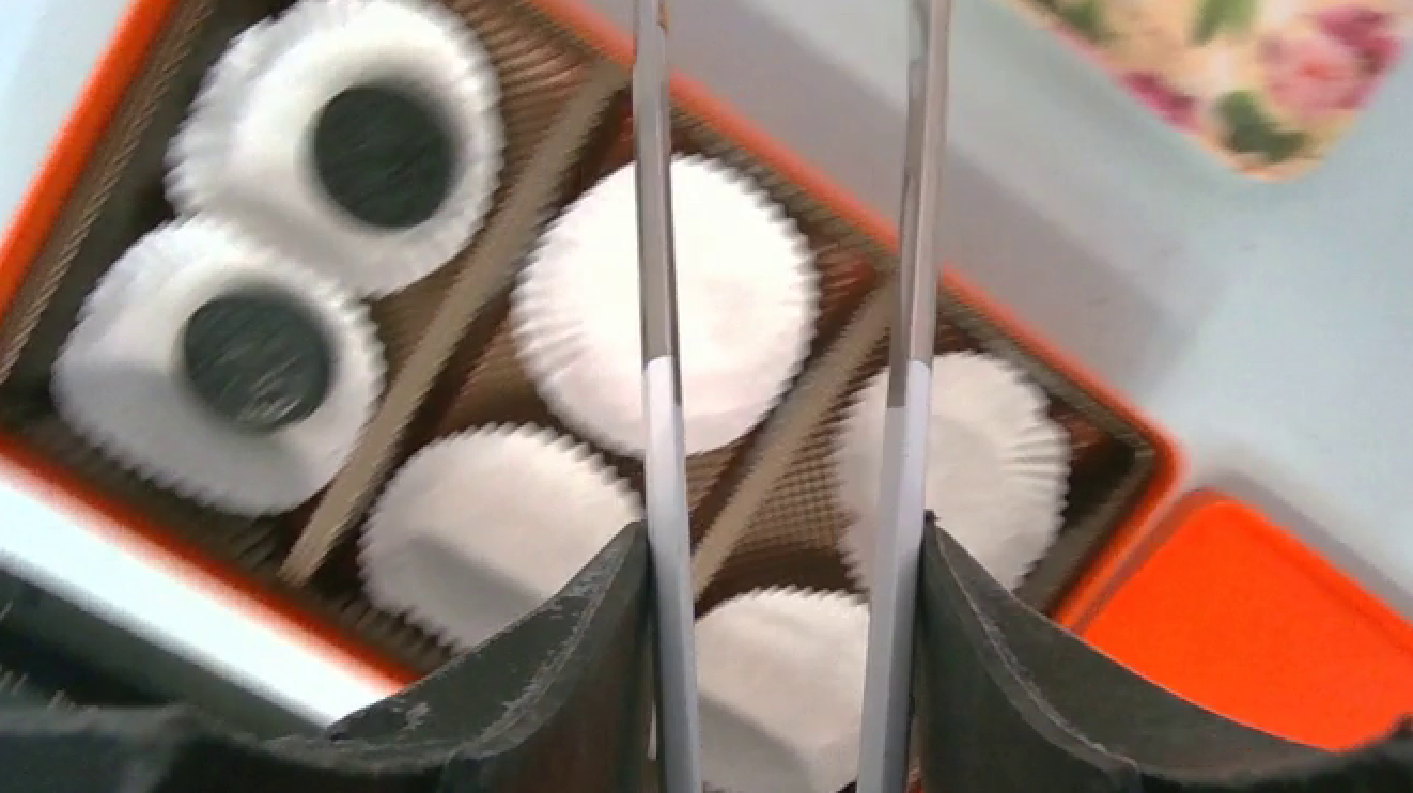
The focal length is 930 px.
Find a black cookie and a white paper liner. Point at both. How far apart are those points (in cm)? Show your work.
Black cookie: pixel (383, 146), depth ≈ 29.1 cm
White paper liner: pixel (125, 398), depth ≈ 29.3 cm
Offset across the image ≈ 11.6 cm
Depth offset = 29.3 - 29.1 = 0.2 cm
Straight-line distance = √(offset across the image² + depth offset²) = √(11.6² + 0.2²) = 11.6 cm
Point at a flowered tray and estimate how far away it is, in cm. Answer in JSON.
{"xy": [1251, 24], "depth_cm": 31.0}
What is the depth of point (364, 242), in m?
0.296
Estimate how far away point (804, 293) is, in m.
0.303
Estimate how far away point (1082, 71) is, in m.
0.313
